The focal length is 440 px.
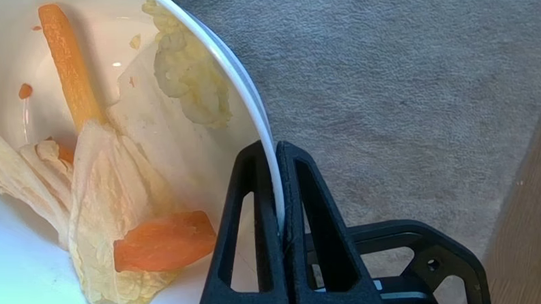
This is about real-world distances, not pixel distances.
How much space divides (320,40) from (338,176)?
9.36 inches

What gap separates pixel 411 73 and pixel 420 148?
0.434 feet

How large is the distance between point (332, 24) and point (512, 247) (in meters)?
0.53

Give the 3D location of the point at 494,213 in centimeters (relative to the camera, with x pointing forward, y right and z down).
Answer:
(81.0, 40.0, 11.2)

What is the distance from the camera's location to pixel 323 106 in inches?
29.65

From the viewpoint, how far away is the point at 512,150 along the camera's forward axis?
769mm

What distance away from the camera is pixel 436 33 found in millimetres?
708

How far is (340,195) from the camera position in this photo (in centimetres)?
80.5

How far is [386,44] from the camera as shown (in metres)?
0.72

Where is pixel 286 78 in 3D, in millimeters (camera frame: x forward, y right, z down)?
(739, 24, -122)

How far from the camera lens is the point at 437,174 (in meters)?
0.79

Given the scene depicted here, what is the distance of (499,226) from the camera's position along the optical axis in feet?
2.69

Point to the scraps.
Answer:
[107,196]

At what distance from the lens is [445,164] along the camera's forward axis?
0.78 metres

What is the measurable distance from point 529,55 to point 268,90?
1.340 ft
